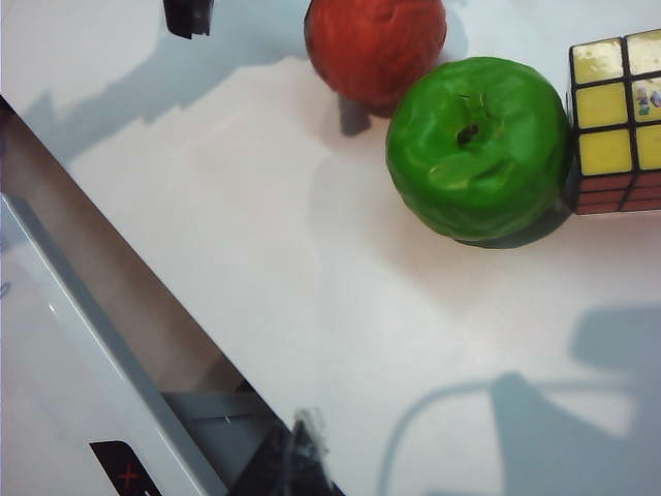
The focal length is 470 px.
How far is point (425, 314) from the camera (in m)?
0.252
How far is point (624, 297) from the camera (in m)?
0.217
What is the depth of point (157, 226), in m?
0.342
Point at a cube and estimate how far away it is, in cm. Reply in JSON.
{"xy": [614, 95], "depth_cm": 18.0}
